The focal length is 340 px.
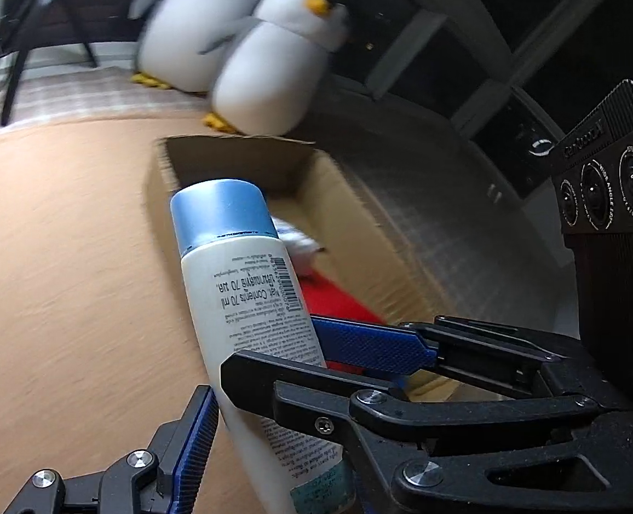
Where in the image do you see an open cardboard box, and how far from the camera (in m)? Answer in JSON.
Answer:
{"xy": [366, 217], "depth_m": 0.312}

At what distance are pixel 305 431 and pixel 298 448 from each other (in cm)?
3.0

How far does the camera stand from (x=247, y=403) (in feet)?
0.31

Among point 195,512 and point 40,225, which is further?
point 40,225

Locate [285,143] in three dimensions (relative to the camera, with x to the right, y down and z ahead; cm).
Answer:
(-2.8, -11.0, 31.2)

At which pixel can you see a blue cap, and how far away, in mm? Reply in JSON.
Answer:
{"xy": [225, 213], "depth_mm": 125}

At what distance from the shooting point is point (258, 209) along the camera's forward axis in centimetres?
13.5

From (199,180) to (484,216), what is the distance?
74.4 centimetres

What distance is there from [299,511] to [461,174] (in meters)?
0.97

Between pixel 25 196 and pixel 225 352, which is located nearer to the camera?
pixel 225 352

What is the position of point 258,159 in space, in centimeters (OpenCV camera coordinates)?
(-5.3, -9.4, 30.6)

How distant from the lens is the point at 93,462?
13.3 cm

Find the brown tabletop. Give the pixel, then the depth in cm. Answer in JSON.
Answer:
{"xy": [30, 316], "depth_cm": 15.8}

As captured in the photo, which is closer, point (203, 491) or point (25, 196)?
point (203, 491)

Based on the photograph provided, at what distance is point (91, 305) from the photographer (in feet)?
0.62

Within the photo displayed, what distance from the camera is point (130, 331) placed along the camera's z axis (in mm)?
194

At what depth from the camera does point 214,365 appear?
0.11 metres

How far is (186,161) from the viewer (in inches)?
10.13

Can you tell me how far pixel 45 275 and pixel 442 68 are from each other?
48.50 inches

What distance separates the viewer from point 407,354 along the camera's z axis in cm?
12.8
